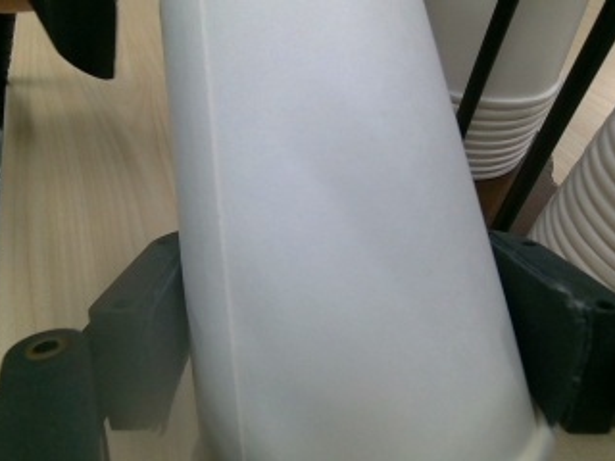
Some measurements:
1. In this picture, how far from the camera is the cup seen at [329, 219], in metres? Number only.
0.059
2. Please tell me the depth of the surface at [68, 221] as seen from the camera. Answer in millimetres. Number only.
195
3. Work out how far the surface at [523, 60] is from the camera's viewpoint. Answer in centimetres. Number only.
16.2
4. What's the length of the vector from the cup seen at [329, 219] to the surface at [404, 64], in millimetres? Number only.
28
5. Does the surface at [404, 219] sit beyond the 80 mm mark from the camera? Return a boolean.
False
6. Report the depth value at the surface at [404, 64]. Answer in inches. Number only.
2.6
